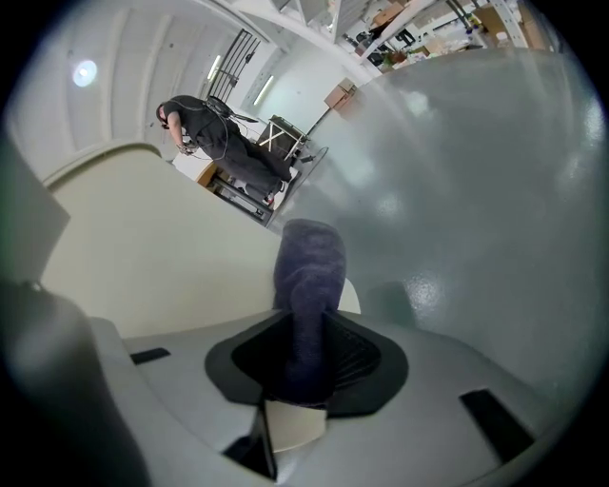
less depth (point (331, 155) vs the dark cloth at (307, 284)):
dark cloth at (307, 284)
point (284, 115) distance from viewpoint (millimetres):
4022
range to the bystander at (214, 132) (millimetres):
848
more distant: point (234, 150) or point (212, 178):
point (212, 178)
point (307, 140) vs point (293, 204) farther:
point (307, 140)
straight-line distance point (307, 140) to point (212, 178) (millimetres):
2124
distance camera to point (291, 161) (millimetres):
2771
true distance point (331, 155) to the bystander at (214, 132) (millimetres):
916
